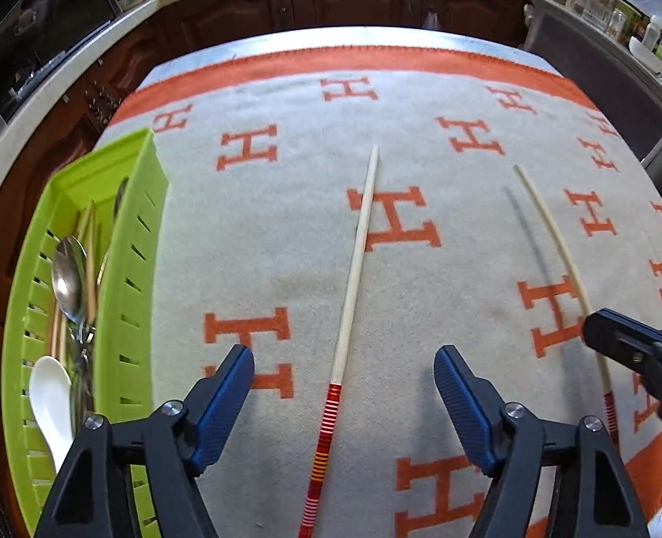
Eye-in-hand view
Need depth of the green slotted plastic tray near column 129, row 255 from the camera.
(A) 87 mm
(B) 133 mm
B
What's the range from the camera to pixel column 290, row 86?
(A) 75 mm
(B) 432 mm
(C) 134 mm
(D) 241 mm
D
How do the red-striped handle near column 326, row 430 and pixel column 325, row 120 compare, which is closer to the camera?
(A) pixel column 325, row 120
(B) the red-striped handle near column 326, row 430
B
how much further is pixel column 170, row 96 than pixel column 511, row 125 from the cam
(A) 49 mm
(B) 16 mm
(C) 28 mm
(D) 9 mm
A
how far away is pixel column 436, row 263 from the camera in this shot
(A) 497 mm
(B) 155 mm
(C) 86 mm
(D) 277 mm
B
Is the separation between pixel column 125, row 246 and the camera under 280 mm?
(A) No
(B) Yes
B
